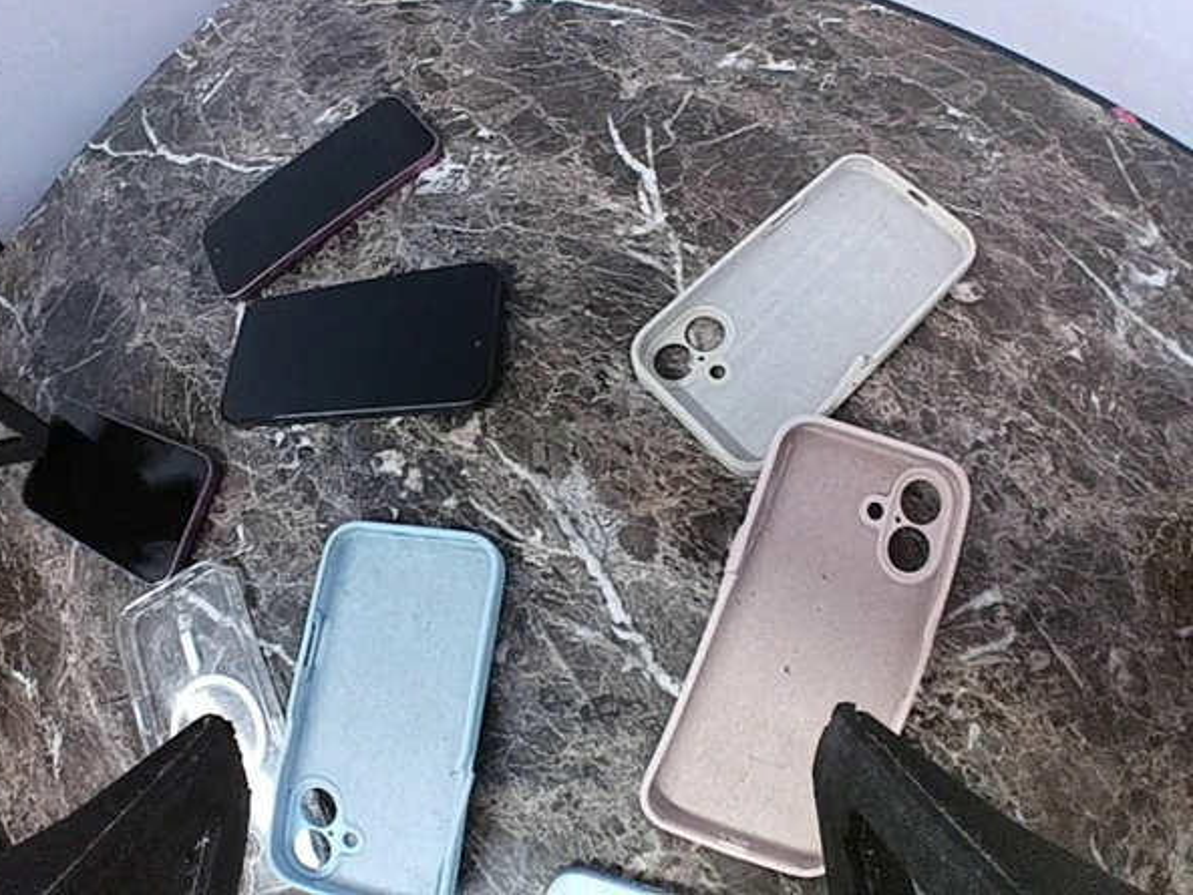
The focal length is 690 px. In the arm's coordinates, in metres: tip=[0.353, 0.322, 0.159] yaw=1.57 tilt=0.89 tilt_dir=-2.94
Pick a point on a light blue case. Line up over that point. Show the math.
Light blue case: pixel (399, 634)
Spot straight below the gripper: (635, 727)
Offset right in the image: about -0.089 m
Offset up in the image: about 0.036 m
Image right, in the arm's axes = (cos(yaw), sin(yaw)) = (cos(1.57), sin(1.57)) = (0.001, 1.000)
Image up, in the arm's axes = (-sin(yaw), cos(yaw)) = (-1.000, 0.001)
Move = offset right * image right + offset up * image up = -0.089 * (0.001, 1.000) + 0.036 * (-1.000, 0.001) = (-0.036, -0.089) m
New position = tip + move = (0.353, 0.322) + (-0.036, -0.089) = (0.317, 0.233) m
Distance to move = sqrt((-0.036)^2 + (-0.089)^2) = 0.096 m
Lined up before moving (within 0.02 m)? 0.096 >= 0.02, so no
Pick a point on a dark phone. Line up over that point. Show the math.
Dark phone: pixel (385, 145)
Spot straight below the gripper: (635, 727)
Offset right in the image: about -0.117 m
Offset up in the image: about 0.293 m
Image right, in the arm's axes = (cos(yaw), sin(yaw)) = (cos(1.57), sin(1.57)) = (0.001, 1.000)
Image up, in the arm's axes = (-sin(yaw), cos(yaw)) = (-1.000, 0.001)
Move = offset right * image right + offset up * image up = -0.117 * (0.001, 1.000) + 0.293 * (-1.000, 0.001) = (-0.293, -0.117) m
New position = tip + move = (0.353, 0.322) + (-0.293, -0.117) = (0.060, 0.205) m
Distance to move = sqrt((-0.293)^2 + (-0.117)^2) = 0.315 m
Lined up before moving (within 0.02 m)? 0.315 >= 0.02, so no
